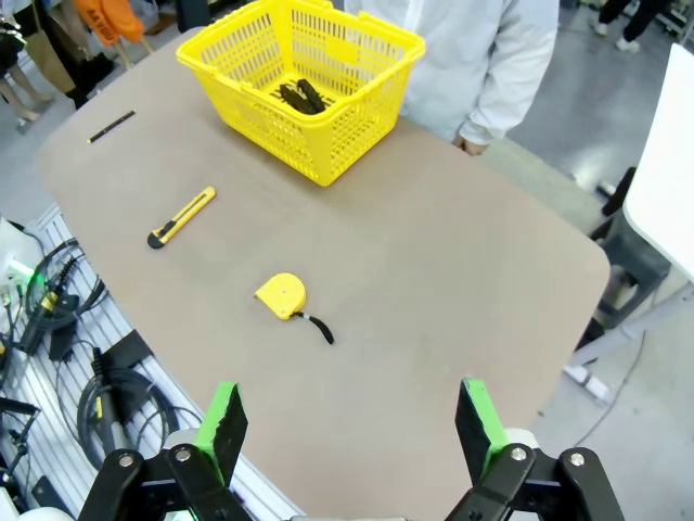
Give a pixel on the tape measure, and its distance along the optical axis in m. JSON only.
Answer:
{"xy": [280, 296], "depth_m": 0.533}

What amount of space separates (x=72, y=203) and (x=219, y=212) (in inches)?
14.07

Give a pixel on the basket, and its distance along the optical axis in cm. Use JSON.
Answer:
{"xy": [305, 76], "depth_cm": 74.6}

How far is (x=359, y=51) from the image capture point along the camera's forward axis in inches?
24.05

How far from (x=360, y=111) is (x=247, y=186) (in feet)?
0.781

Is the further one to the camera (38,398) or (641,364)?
(641,364)

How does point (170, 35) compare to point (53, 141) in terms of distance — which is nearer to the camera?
point (53, 141)

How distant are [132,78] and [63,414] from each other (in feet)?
2.700

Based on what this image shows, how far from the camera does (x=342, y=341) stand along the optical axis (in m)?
0.525

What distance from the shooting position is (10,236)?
0.673m

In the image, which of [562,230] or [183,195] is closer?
[562,230]

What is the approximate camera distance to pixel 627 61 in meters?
2.273

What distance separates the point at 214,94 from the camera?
60.6 cm

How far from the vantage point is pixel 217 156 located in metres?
0.681

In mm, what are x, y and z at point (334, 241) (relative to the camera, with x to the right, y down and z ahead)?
(-19, -42, 591)

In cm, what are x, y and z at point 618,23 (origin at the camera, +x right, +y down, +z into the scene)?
(257.6, -233.7, 255.6)

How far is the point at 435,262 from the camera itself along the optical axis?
1.870 feet

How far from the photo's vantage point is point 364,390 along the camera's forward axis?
1.624ft

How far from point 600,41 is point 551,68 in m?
0.907
